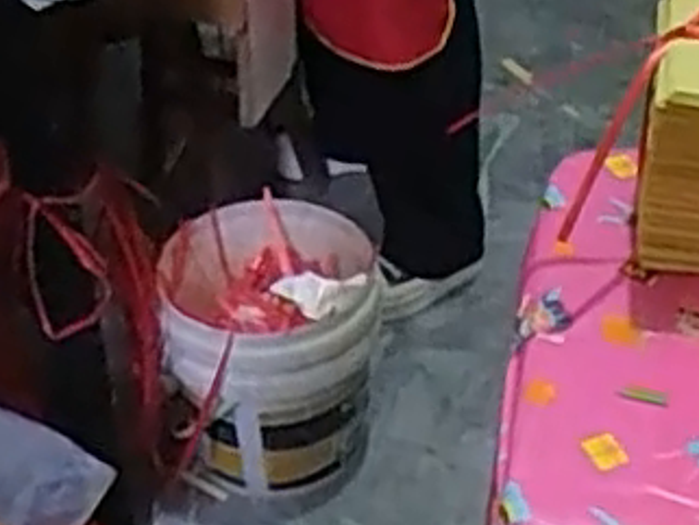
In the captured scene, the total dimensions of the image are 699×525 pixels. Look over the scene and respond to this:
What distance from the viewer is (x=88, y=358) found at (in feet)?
4.825

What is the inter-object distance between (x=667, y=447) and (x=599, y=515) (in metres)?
0.058

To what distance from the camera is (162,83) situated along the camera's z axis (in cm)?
196.6

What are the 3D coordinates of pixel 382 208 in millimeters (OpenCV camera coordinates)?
(53, -82, 1971)

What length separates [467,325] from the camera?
1.770m

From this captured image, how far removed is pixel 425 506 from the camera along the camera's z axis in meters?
1.556

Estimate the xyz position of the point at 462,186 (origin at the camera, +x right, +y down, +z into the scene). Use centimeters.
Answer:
(17.0, -11.4, 192.1)

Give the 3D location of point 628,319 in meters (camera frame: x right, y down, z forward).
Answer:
(0.153, 0.032, 0.698)

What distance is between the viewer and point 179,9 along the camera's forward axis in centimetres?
150.6

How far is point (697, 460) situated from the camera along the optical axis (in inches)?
24.49

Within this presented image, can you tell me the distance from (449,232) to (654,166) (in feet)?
4.070

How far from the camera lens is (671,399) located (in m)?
0.651

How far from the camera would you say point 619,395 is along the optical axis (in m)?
0.658

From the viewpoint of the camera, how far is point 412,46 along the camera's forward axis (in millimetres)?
1632

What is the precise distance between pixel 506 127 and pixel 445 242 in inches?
14.93
